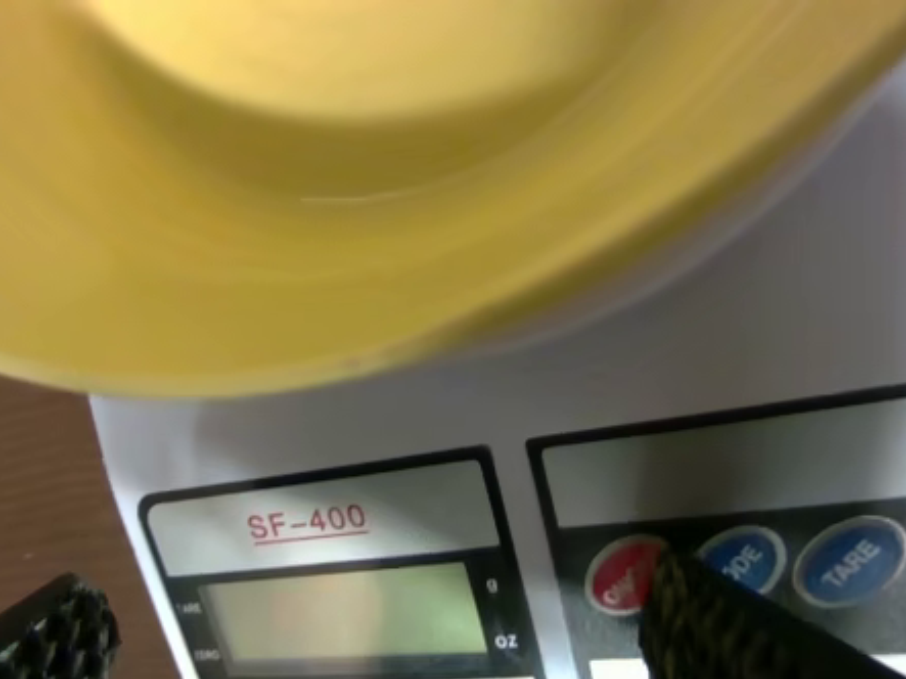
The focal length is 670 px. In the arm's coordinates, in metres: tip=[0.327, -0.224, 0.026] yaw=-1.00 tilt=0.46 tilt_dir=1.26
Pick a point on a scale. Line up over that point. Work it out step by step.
Scale: pixel (399, 528)
Spot straight below the gripper: (397, 562)
Offset right in the picture ≈ 0.000 m
Offset up in the picture ≈ 0.006 m
Picture right, in the arm's axes = (cos(yaw), sin(yaw)) = (cos(-1.00), sin(-1.00)) = (0.540, -0.841)
Picture up, in the arm's axes = (-sin(yaw), cos(yaw)) = (0.841, 0.540)
Move = offset right * picture right + offset up * picture up = 0.000 * (0.540, -0.841) + 0.006 * (0.841, 0.540) = (0.005, 0.003) m
New position = tip + move = (0.327, -0.224) + (0.005, 0.003) = (0.332, -0.221) m
Length of the move = sqrt(0.005^2 + 0.003^2) = 0.006 m
Lined up before the move (within 0.02 m)? 0.006 < 0.02, so yes
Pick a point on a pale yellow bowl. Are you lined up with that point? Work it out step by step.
Pale yellow bowl: pixel (254, 156)
Spot straight below the gripper: (397, 562)
Offset right in the picture ≈ -0.014 m
Offset up in the picture ≈ 0.062 m
Picture right, in the arm's axes = (cos(yaw), sin(yaw)) = (cos(-1.00), sin(-1.00)) = (0.540, -0.841)
Picture up, in the arm's axes = (-sin(yaw), cos(yaw)) = (0.841, 0.540)
Move = offset right * picture right + offset up * picture up = -0.014 * (0.540, -0.841) + 0.062 * (0.841, 0.540) = (0.045, 0.045) m
New position = tip + move = (0.327, -0.224) + (0.045, 0.045) = (0.372, -0.179) m
Length of the move = sqrt(0.045^2 + 0.045^2) = 0.064 m
Lined up (within 0.02 m)? 0.064 >= 0.02, so no
